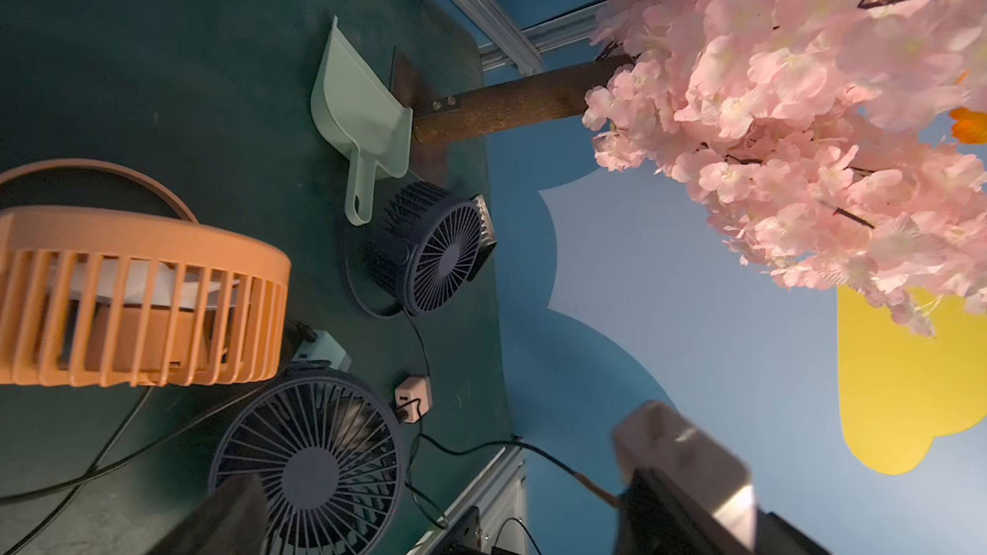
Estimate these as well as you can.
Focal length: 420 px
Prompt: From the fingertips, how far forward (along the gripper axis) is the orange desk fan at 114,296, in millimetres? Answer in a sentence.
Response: Depth-wise, along the approach, the orange desk fan at 114,296 lies in front of the fingers by 74 mm.

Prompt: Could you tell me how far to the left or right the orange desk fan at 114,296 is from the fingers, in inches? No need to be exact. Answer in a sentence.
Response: The left/right gap between the gripper fingers and the orange desk fan at 114,296 measures 5 in to the left.

